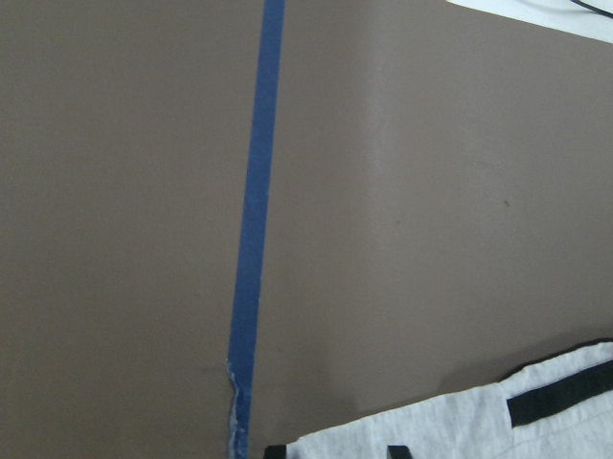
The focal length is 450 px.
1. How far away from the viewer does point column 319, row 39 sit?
22.0 cm.
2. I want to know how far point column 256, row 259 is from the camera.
18.2 cm.
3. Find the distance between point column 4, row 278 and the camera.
15.9 cm.
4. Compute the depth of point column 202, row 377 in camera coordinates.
16.5 cm.
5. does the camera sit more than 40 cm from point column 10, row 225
No.
